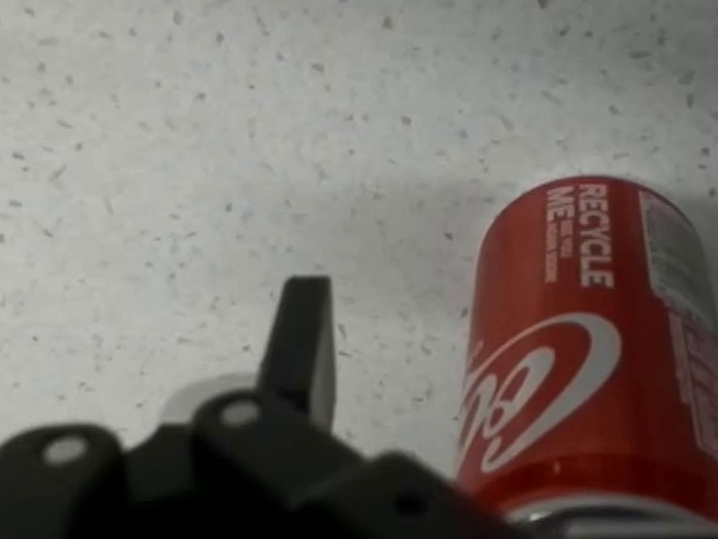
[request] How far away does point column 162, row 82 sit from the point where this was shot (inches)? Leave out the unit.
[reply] 9.6
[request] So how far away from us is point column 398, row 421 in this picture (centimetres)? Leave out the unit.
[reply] 29.8
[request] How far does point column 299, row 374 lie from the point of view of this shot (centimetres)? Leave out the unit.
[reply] 12.9
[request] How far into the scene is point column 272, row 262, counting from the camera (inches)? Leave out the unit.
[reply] 10.7
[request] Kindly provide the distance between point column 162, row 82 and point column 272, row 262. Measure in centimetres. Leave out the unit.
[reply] 5.8
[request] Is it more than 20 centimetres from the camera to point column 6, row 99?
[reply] yes
